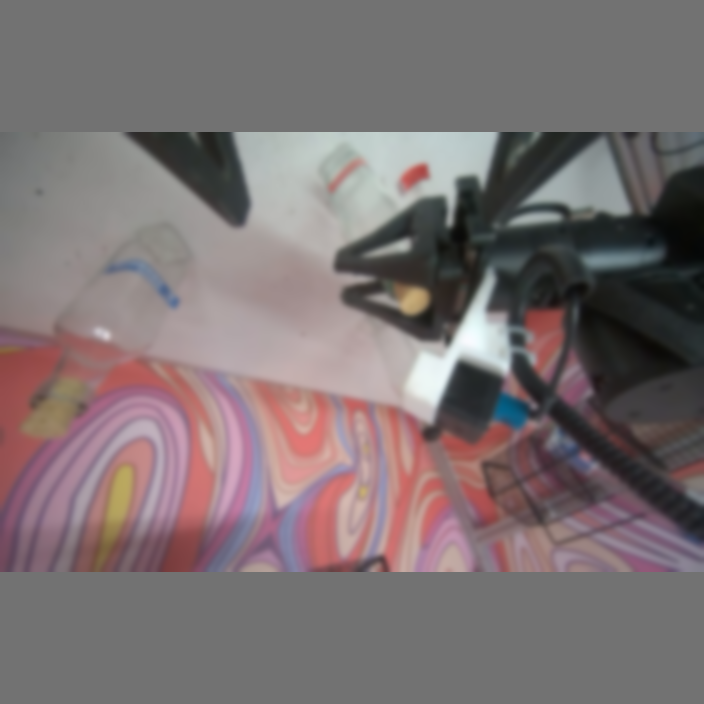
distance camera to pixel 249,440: 52.7 cm.
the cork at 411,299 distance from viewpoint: 17.8 cm.
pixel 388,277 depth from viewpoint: 17.6 cm.
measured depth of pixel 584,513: 50.5 cm.
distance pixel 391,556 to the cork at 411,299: 58.1 cm.
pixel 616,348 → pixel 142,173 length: 48.6 cm.
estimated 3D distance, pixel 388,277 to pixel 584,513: 65.2 cm.
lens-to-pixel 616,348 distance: 12.7 cm.
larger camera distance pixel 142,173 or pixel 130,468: Pixel 130,468.
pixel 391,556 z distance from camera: 54.2 cm.
